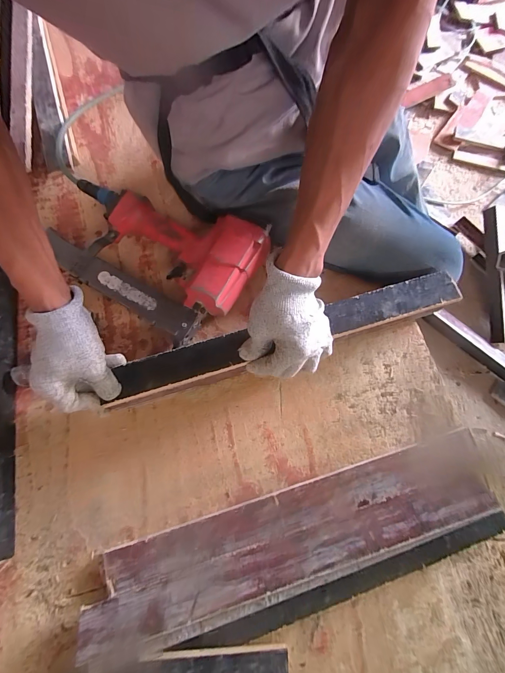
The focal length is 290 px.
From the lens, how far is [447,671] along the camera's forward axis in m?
0.34

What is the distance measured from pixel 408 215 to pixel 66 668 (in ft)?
2.38

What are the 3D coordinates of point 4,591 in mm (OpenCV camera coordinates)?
(-312, 320, 369)

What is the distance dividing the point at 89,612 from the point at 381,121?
60.7cm

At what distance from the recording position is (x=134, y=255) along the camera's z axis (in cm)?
51.0

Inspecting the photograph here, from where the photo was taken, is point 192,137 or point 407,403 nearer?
point 192,137

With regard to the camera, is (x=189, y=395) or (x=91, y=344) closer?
(x=91, y=344)

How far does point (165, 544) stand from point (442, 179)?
172.4 cm

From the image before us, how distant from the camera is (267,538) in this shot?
36.2cm

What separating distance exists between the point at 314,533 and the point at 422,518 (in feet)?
0.43

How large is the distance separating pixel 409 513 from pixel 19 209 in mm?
554

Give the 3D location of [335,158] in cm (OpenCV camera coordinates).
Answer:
(8.0, -17.1, 28.2)

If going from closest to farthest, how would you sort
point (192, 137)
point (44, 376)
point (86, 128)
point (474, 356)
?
point (44, 376) < point (192, 137) < point (86, 128) < point (474, 356)

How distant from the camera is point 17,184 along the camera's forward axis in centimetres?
29.8

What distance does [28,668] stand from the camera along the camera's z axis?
0.34 m

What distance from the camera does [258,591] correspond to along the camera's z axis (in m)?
0.33

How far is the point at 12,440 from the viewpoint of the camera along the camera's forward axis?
41.6 centimetres

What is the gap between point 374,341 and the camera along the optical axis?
466mm

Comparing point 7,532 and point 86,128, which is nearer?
point 7,532

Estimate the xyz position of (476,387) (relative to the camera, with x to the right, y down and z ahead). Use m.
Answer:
(0.839, 0.191, 1.103)

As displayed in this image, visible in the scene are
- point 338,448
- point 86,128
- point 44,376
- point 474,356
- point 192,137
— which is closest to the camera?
point 44,376

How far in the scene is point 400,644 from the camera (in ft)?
1.15

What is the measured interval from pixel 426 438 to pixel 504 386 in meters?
0.95
